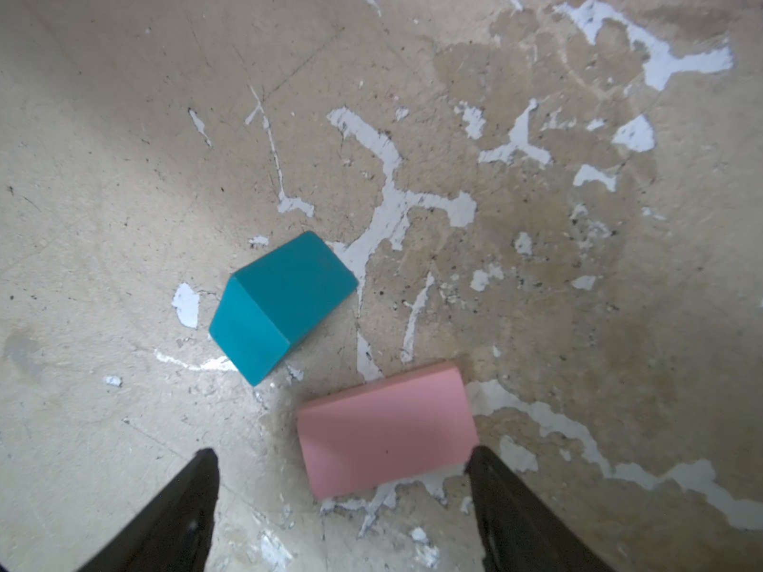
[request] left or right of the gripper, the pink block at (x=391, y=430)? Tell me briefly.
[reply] Measured against the claw, the pink block at (x=391, y=430) lies right.
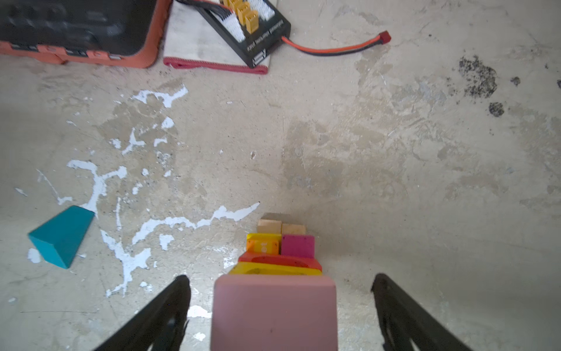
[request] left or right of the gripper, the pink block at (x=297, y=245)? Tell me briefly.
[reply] Measured against the claw, the pink block at (x=297, y=245) lies right.
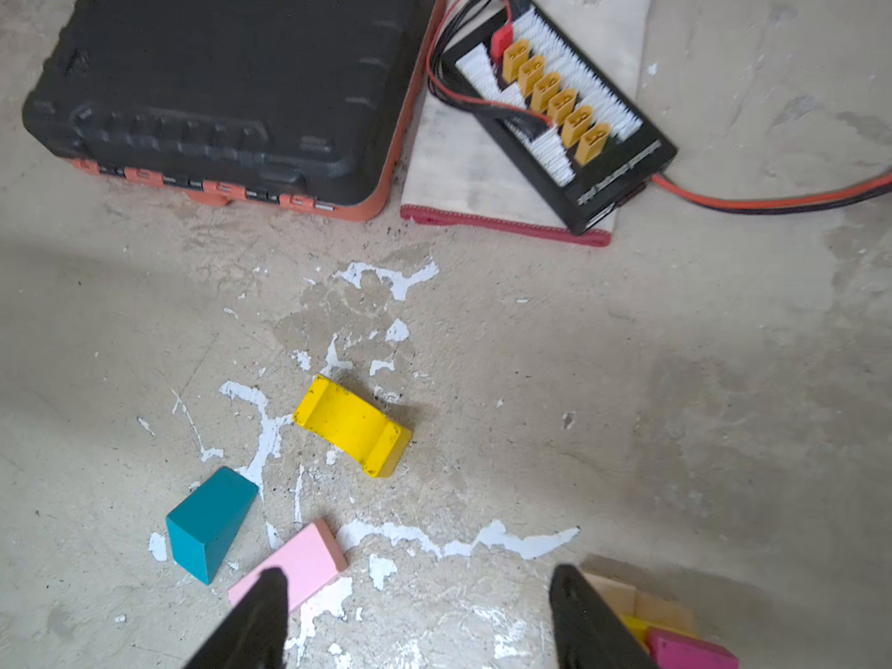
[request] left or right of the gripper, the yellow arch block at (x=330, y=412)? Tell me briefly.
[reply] Measured against the claw, the yellow arch block at (x=330, y=412) lies left.
